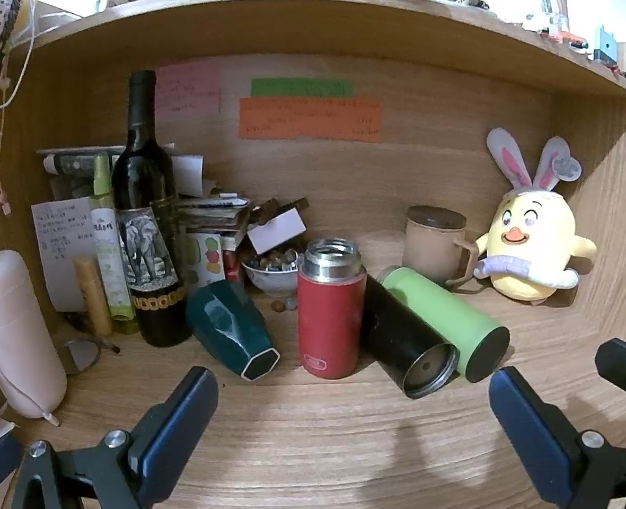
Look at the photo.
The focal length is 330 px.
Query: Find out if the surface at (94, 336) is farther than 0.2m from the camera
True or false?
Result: True.
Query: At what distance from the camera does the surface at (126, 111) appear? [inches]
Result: Around 16.4in.
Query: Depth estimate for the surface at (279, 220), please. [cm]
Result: Around 43.1cm.
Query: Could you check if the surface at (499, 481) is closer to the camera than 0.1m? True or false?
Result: False.
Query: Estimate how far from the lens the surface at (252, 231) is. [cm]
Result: Around 42.9cm.
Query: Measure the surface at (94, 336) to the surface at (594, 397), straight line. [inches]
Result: Around 24.1in.
